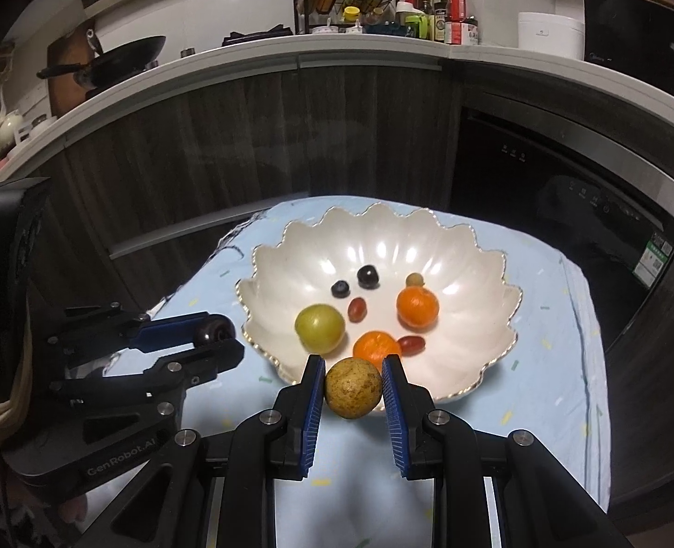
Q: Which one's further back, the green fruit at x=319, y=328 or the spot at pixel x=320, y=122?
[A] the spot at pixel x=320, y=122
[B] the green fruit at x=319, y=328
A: [A]
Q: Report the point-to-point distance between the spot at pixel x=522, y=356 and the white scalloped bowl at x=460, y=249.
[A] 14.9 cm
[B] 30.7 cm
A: [A]
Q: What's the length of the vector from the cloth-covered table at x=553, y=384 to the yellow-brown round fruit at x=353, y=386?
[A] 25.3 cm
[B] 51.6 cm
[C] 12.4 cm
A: [A]
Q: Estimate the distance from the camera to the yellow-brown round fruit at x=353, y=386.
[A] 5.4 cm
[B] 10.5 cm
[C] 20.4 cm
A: [B]
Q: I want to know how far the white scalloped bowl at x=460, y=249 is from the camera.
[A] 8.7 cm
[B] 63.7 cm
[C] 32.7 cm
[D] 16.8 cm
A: [C]
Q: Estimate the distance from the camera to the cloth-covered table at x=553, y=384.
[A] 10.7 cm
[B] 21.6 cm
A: [B]
